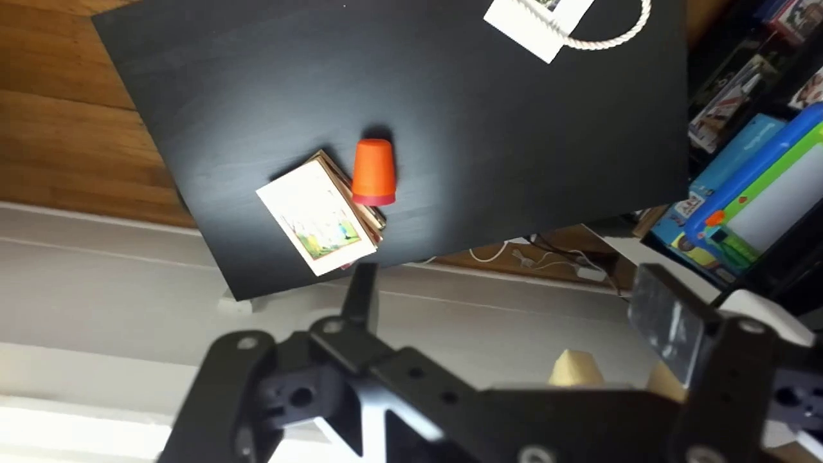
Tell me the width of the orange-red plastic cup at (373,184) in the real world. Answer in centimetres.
6.7 centimetres

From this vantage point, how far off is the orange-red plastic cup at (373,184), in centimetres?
77.6 centimetres

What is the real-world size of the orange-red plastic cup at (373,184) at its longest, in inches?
4.3 inches

